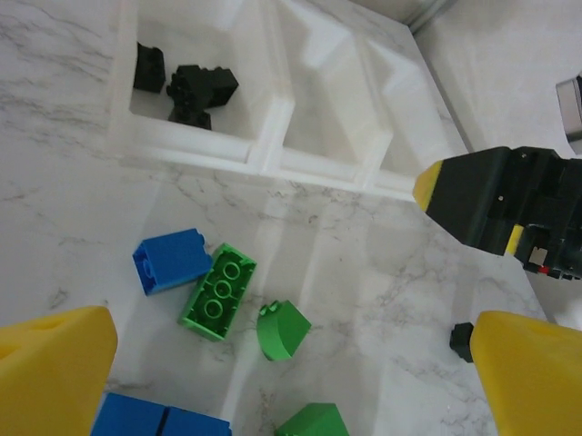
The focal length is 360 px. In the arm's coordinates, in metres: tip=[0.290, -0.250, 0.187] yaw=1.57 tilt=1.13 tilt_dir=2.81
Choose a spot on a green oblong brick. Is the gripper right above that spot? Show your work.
Green oblong brick: pixel (218, 291)
Where the gripper would land: (137, 374)
Offset right in the picture ~ 0.043 m
Offset up in the picture ~ 0.059 m
Picture right, in the arm's axes = (cos(yaw), sin(yaw)) = (cos(1.57), sin(1.57)) = (0.001, 1.000)
Picture up, in the arm's axes = (-sin(yaw), cos(yaw)) = (-1.000, 0.001)
Move = offset right * picture right + offset up * picture up = 0.043 * (0.001, 1.000) + 0.059 * (-1.000, 0.001) = (-0.059, 0.043) m
New position = tip + move = (0.290, -0.250) + (-0.059, 0.043) = (0.231, -0.207) m
Length of the move = sqrt((-0.059)**2 + 0.043**2) = 0.073 m
Lined up (within 0.02 m)? 0.073 >= 0.02, so no
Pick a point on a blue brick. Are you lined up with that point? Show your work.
Blue brick: pixel (171, 260)
Where the gripper would land: (137, 374)
Offset right in the picture ~ 0.001 m
Offset up in the picture ~ 0.067 m
Picture right, in the arm's axes = (cos(yaw), sin(yaw)) = (cos(1.57), sin(1.57)) = (0.001, 1.000)
Picture up, in the arm's axes = (-sin(yaw), cos(yaw)) = (-1.000, 0.001)
Move = offset right * picture right + offset up * picture up = 0.001 * (0.001, 1.000) + 0.067 * (-1.000, 0.001) = (-0.067, 0.001) m
New position = tip + move = (0.290, -0.250) + (-0.067, 0.001) = (0.223, -0.249) m
Length of the move = sqrt((-0.067)**2 + 0.001**2) = 0.067 m
Lined up (within 0.02 m)? 0.067 >= 0.02, so no
